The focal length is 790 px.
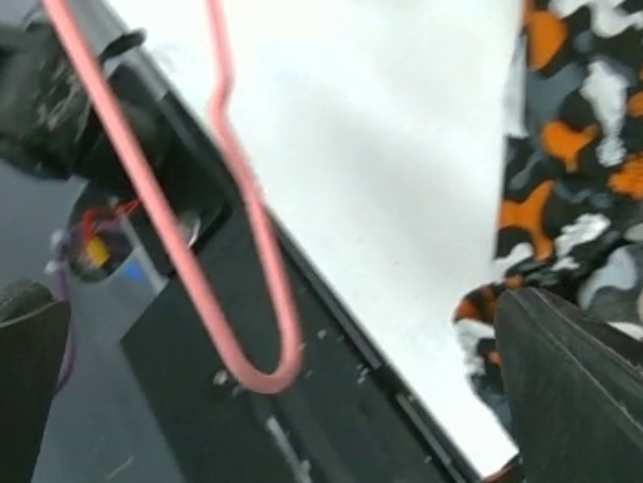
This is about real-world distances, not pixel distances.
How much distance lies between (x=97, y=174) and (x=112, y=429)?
170mm

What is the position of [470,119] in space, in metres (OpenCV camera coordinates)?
(0.081, -0.067, 0.427)

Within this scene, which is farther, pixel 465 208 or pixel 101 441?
pixel 101 441

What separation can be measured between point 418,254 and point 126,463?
0.235 m

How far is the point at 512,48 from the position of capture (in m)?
0.424

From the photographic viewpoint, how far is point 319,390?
433 mm

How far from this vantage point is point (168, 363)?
0.506 metres

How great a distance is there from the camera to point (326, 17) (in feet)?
1.698

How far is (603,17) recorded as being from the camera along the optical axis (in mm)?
356

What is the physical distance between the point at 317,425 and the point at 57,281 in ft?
0.903

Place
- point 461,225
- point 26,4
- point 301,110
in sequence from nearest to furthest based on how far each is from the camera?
point 461,225
point 301,110
point 26,4

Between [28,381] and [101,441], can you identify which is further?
[101,441]

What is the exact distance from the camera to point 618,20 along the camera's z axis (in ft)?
1.157

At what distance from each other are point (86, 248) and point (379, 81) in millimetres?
253

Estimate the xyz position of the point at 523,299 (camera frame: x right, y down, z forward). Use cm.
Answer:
(3.4, 1.0, 13.3)

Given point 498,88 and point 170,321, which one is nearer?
point 498,88

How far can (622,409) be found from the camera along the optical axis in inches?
3.74

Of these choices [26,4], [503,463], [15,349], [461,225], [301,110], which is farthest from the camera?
[26,4]

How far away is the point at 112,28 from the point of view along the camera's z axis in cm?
66.2

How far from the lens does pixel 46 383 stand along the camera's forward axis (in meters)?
0.137

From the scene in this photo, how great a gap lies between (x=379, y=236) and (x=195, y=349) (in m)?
0.142

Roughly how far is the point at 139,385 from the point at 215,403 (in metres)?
0.070

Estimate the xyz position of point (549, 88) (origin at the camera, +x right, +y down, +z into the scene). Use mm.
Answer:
(102, -69, 355)
